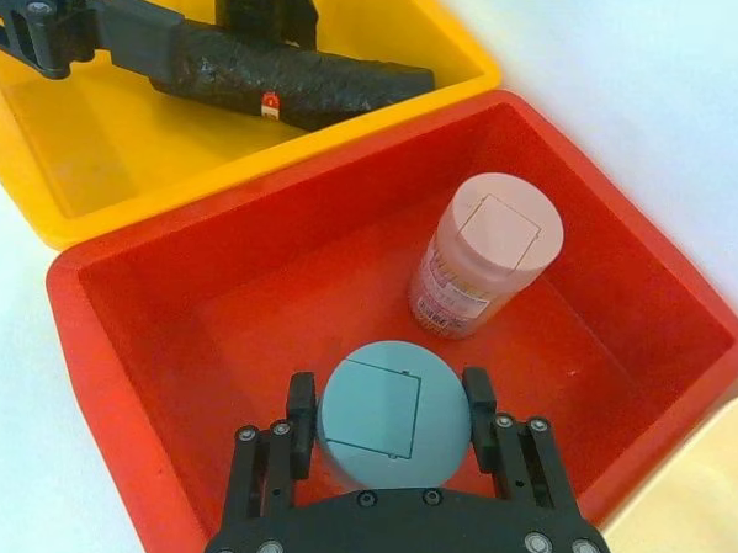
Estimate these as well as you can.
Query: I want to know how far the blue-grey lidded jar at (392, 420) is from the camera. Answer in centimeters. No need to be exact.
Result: About 15 cm.
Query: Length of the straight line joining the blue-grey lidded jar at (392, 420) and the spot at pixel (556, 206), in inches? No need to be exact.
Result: About 6 in.
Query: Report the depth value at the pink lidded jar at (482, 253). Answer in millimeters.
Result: About 191 mm.
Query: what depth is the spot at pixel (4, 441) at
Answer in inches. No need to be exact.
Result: About 8 in.
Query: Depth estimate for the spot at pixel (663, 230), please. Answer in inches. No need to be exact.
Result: About 10 in.
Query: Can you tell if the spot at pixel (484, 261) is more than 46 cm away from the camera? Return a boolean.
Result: False
